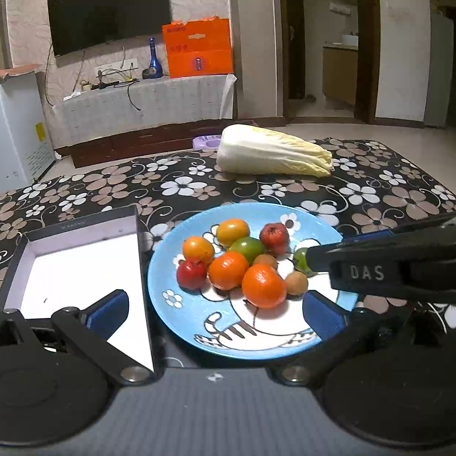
The red fruit located at (191, 274) is roughly 30 millimetres across.
Of the two, the blue plate and the blue bottle, the one nearest the camera is the blue plate.
